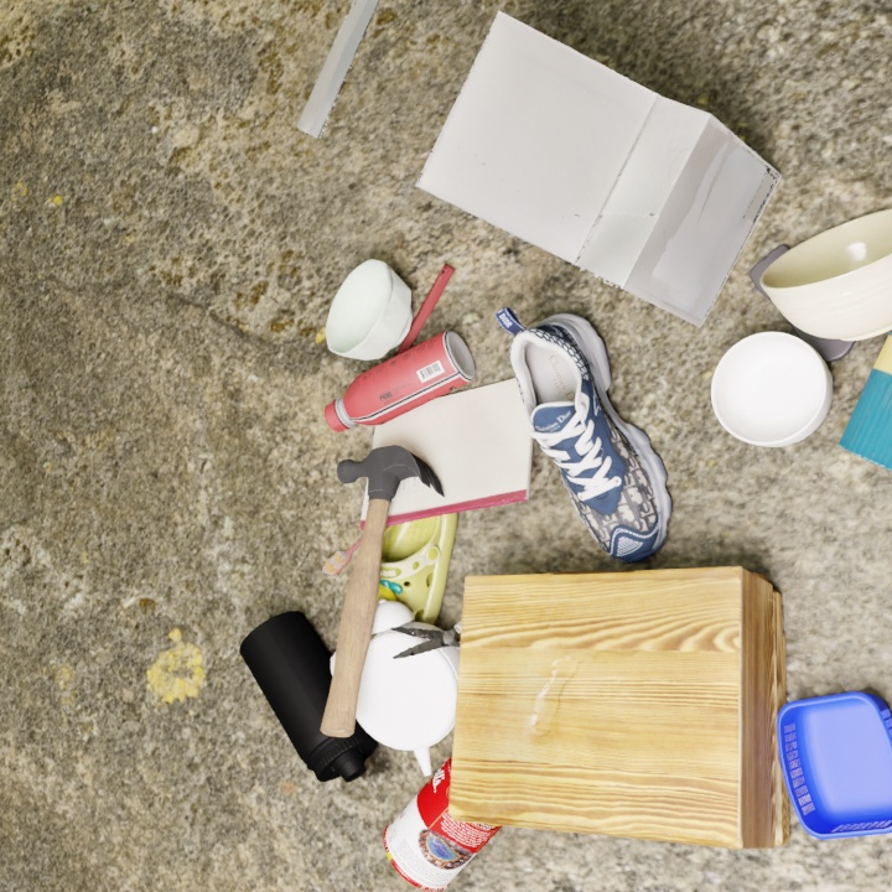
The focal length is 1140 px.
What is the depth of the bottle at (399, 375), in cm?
126.3
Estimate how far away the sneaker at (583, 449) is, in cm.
110.1
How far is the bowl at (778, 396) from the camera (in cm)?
103.7
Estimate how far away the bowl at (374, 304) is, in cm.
128.8
